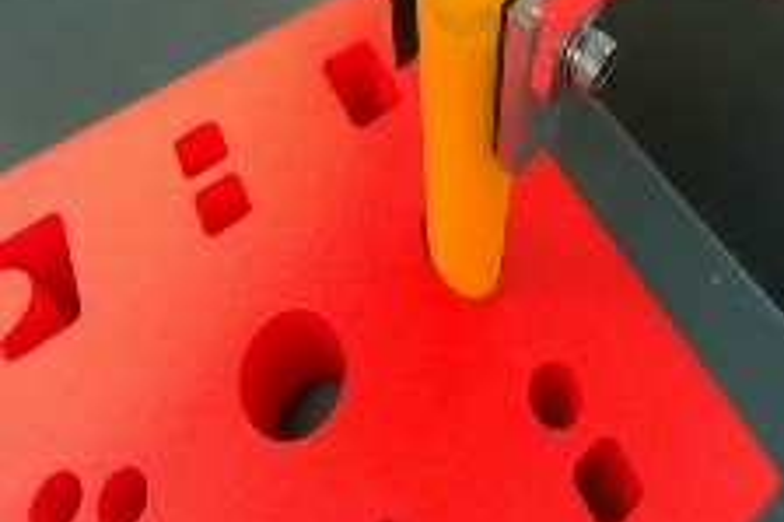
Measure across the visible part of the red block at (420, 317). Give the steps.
Actual size ≈ 22.8 cm
Edges: (47, 317), (663, 317)
Size in pixels = 663 - 47 = 616 px
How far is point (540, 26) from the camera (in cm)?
10.8
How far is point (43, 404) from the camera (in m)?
0.176
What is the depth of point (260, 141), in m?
0.224
